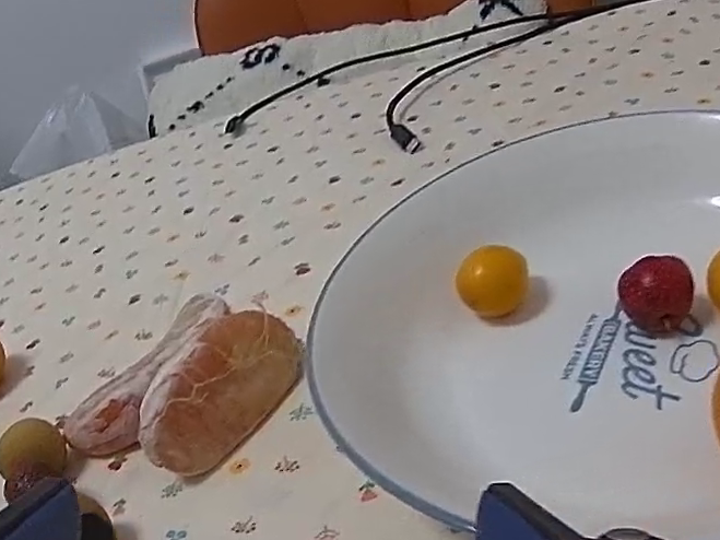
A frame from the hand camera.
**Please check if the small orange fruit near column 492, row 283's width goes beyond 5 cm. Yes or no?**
no

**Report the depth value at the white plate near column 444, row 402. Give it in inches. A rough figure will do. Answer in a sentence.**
The white plate near column 444, row 402 is at a depth of 10 in.

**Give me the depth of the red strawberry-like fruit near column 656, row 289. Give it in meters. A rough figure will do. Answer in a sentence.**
The red strawberry-like fruit near column 656, row 289 is at a depth of 0.23 m.

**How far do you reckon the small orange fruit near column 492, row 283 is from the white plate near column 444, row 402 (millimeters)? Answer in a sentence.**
A straight line from the small orange fruit near column 492, row 283 to the white plate near column 444, row 402 would be 46 mm long.

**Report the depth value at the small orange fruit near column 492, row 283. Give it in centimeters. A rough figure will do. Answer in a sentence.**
The estimated depth of the small orange fruit near column 492, row 283 from the camera is 27 cm.

